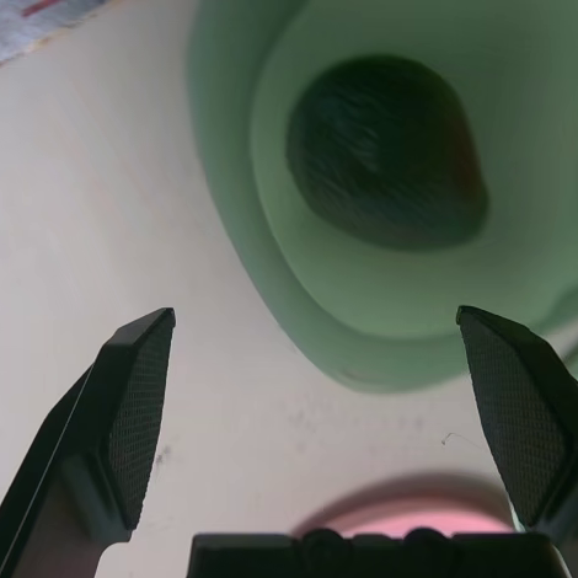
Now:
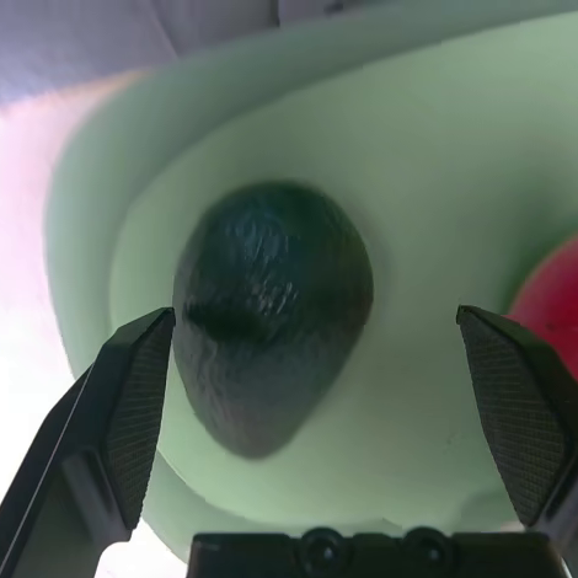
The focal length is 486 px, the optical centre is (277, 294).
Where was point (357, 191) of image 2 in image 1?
[458, 37]
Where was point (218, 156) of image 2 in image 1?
[329, 25]
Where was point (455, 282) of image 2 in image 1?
[549, 111]
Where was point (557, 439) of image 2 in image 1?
on the gripper
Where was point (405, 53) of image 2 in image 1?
out of view
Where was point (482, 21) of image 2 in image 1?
out of view
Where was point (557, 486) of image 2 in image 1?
on the gripper
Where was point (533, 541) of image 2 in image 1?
on the gripper
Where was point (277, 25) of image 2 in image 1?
out of view
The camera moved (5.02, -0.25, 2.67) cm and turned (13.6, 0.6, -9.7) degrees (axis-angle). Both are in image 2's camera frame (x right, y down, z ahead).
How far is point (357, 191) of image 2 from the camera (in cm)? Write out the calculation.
In image 1: (458, 37)
Lens distortion: small
With the camera's turn undone = (458, 37) rotated by (-13.6, -0.6, 9.7) degrees = (466, 200)
Shift in x = 466 - 357 = 109 px
Pixels from centre = 466 - 277 = 189 px
Depth = (focal length · move right - pixels from centre · move ahead) / shift = (486 · 5.02 - 189 · 2.67) / 109 = (2439.72 - 504.63) / 109 = 1935.09 / 109 = 17.8 cm
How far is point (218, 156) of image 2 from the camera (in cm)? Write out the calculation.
In image 1: (329, 25)
Lens distortion: small
With the camera's turn undone = (329, 25) rotated by (-13.6, -0.6, 9.7) degrees = (351, 171)
Shift in x = 351 - 218 = 133 px
Pixels from centre = 351 - 277 = 74 px
Depth = (focal length · move right - pixels from centre · move ahead) / shift = (486 · 5.02 - 74 · 2.67) / 133 = (2439.72 - 197.58) / 133 = 2242.14 / 133 = 16.9 cm
